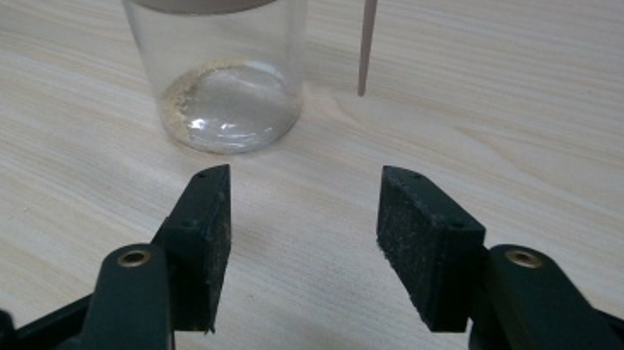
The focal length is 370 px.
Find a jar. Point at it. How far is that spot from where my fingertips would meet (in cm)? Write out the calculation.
Where the fingertips would meet: pixel (304, 192), depth ≈ 11.2 cm
Jar: pixel (221, 60), depth ≈ 14.9 cm
Ahead = object depth − fingertip depth = 14.9 − 11.2 = 3.7 cm
Right of the fingertips ≈ -3.0 cm
Down from the fingertips ≈ -5.1 cm
Distance = √(ahead² + right² + down²) = √(3.7² + (-3.0)² + (-5.1)²) = 7.0 cm
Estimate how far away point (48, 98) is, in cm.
21.9
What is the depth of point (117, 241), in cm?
16.1
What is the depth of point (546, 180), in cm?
18.1
